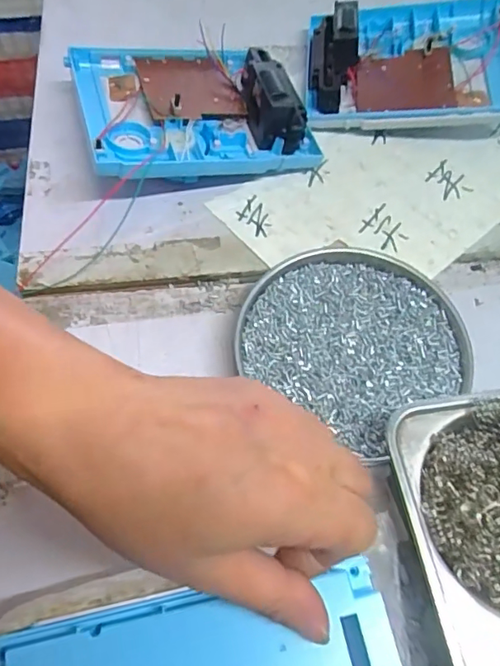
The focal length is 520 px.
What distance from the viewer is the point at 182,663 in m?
0.204

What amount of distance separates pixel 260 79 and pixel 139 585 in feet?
1.079

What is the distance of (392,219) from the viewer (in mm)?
371

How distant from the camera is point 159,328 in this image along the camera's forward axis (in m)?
0.337

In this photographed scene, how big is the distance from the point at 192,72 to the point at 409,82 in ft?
0.569

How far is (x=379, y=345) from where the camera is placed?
1.069ft

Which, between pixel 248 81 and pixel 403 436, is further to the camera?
pixel 248 81

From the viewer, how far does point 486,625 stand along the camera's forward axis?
23.6 centimetres

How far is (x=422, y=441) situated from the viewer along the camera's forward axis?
0.875ft

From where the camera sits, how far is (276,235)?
0.363 m

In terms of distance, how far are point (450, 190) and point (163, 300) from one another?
0.227m

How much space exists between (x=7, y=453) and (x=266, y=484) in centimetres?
9.0

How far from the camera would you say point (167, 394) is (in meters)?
0.197

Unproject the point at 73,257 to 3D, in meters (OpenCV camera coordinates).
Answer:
(-0.117, -0.051, 0.345)

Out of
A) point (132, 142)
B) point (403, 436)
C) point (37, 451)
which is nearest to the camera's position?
point (37, 451)

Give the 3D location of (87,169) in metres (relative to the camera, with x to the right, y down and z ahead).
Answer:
(-0.118, -0.118, 0.374)

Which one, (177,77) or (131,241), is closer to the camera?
(131,241)

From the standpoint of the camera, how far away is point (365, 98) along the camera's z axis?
0.418 metres

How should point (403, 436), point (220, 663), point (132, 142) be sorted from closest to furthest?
point (220, 663), point (403, 436), point (132, 142)

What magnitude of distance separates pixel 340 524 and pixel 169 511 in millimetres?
61

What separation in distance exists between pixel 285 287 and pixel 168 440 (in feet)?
0.575

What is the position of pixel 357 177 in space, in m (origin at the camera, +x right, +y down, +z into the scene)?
(0.081, -0.117, 0.391)
